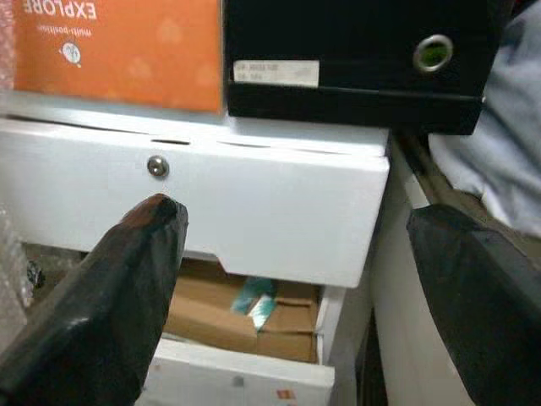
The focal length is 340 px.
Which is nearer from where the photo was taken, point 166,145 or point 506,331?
point 506,331

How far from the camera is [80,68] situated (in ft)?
0.96

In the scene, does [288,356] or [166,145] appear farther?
[288,356]

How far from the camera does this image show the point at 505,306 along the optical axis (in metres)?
0.06

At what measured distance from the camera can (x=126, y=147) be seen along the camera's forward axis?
301mm

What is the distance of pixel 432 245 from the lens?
0.09 metres

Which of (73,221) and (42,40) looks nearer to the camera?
(42,40)

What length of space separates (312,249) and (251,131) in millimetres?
130

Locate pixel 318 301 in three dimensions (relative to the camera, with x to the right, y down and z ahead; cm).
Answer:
(6.5, 13.7, 46.6)

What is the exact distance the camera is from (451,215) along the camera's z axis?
0.09 m

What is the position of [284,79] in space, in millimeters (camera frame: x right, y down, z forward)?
(11, -92, 261)

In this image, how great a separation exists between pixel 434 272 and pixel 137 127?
28.8 cm

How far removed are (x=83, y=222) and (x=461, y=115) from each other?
1.177 feet

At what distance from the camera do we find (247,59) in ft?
0.85

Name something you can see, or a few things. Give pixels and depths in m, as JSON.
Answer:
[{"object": "orange cardboard box", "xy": [119, 51], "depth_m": 0.280}, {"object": "round metal fitting", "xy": [418, 57], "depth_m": 0.237}]

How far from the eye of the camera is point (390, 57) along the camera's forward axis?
239 mm

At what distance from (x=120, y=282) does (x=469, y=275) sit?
0.07 m

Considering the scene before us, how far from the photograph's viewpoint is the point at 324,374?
0.43 metres
